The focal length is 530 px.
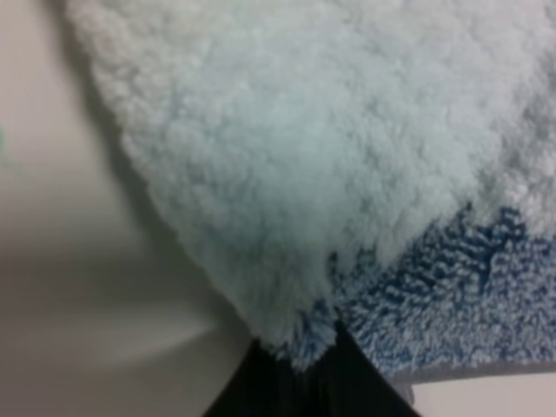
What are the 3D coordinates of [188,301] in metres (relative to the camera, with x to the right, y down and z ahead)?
(-0.018, 0.018, 0.107)

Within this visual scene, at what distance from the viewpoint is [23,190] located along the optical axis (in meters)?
0.09

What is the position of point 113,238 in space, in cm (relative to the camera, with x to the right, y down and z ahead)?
(-3.0, 0.5, 9.7)

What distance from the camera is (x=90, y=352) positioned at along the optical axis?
0.10 meters

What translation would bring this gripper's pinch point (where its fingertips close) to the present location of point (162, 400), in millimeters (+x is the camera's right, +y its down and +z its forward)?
(-28, 12, -4)

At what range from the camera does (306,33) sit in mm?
78

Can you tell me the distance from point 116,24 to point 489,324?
0.09 meters

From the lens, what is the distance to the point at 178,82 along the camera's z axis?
77mm

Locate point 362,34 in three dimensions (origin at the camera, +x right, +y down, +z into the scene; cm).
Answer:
(1.2, -2.6, 8.0)

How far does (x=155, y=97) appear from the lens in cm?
7.8

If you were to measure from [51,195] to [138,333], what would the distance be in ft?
0.11

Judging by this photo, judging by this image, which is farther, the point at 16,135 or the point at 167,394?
the point at 167,394

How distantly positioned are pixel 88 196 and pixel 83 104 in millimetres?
16

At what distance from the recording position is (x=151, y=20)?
0.07m

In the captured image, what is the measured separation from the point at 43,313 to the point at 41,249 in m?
0.01

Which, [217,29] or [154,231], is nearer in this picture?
[217,29]

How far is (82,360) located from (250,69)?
0.06 metres

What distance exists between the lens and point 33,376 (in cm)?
10.5

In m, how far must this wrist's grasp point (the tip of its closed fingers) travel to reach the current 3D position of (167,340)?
0.03

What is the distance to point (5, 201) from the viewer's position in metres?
0.09

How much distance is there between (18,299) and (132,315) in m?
0.02

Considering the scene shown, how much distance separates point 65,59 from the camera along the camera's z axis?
0.08 meters
